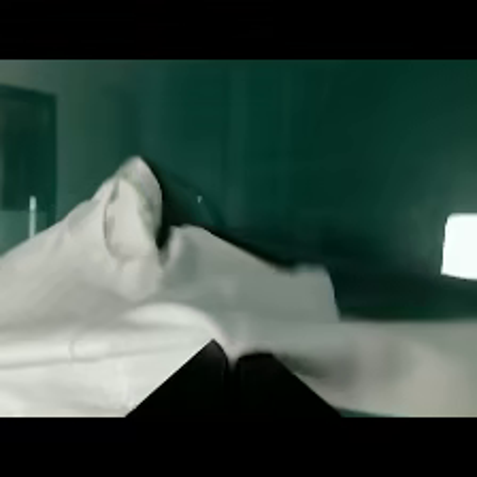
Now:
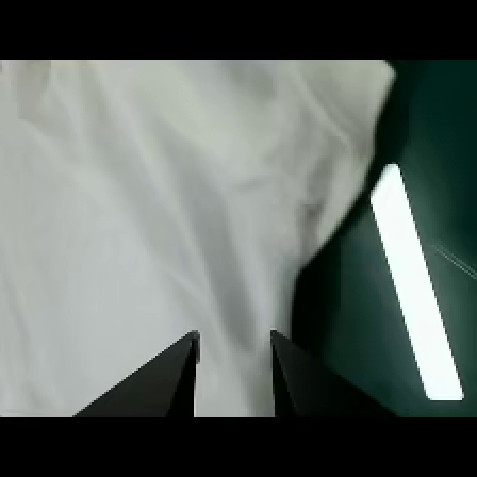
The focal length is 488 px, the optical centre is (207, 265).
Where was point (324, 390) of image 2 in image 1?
on the gripper
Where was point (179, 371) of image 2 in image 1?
on the gripper
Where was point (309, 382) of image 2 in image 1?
on the gripper
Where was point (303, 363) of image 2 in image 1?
on the gripper
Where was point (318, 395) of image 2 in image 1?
on the gripper
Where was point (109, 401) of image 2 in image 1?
on the gripper
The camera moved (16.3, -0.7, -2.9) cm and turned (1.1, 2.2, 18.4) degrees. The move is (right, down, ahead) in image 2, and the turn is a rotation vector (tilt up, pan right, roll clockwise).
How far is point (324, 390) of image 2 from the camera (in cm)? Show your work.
Same point in image 1: it moves with the camera, so can't triangulate
Estimated depth ≈ 11.7 cm
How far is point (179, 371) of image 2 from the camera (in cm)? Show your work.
Same point in image 1: it moves with the camera, so can't triangulate
Estimated depth ≈ 13.5 cm
